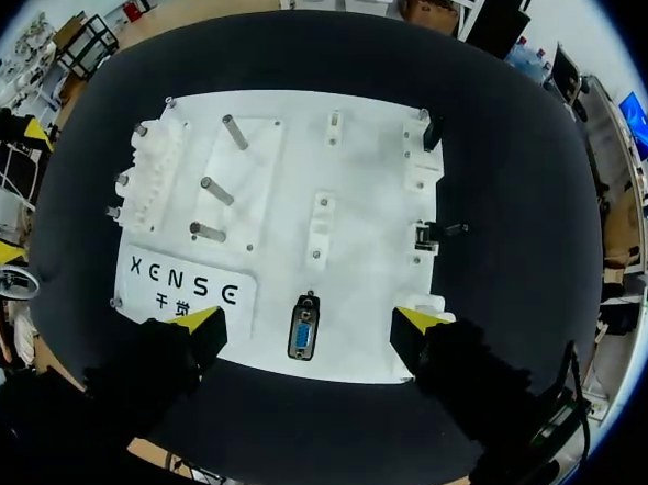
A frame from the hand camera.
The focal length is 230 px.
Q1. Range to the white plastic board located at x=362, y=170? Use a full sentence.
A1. The image puts the white plastic board located at x=362, y=170 at a depth of 7.1 in.

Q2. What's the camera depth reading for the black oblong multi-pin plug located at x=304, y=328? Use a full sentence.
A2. The distance from the camera to the black oblong multi-pin plug located at x=304, y=328 comes out to 4.8 in.

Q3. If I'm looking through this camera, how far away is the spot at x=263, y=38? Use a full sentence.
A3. The spot at x=263, y=38 sits 8.4 in from the camera.

